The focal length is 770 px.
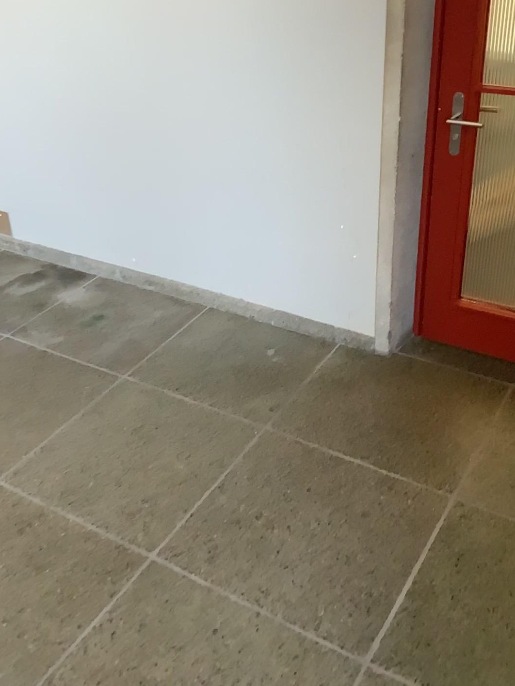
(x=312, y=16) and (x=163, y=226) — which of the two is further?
(x=163, y=226)

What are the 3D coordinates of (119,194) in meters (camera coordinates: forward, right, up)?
(3.67, -0.66, 0.71)

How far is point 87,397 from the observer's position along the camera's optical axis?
3.13 meters

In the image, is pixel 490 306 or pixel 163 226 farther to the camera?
pixel 163 226

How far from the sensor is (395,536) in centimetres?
245

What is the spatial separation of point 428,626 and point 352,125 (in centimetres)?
171

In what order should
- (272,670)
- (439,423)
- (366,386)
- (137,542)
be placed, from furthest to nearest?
(366,386) > (439,423) > (137,542) > (272,670)

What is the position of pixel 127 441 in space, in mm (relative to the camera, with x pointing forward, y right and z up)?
(2892, -481, -361)

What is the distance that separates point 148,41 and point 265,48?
56cm

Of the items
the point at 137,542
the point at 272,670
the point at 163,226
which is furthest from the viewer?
the point at 163,226

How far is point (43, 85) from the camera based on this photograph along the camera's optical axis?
3.56 metres

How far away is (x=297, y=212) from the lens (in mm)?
3157

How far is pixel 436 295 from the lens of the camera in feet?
10.5

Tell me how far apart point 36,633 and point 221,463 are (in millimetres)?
821

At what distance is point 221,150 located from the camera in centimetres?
321

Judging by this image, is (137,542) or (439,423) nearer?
(137,542)

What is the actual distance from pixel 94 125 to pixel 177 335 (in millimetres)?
1055

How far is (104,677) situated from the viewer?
83.4 inches

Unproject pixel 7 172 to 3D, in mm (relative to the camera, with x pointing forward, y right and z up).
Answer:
(4046, -1323, 901)

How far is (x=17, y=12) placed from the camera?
3419 millimetres

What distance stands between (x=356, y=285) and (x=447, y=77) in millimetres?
896

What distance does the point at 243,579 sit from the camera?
2.35 m

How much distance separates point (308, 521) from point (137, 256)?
1.80 m
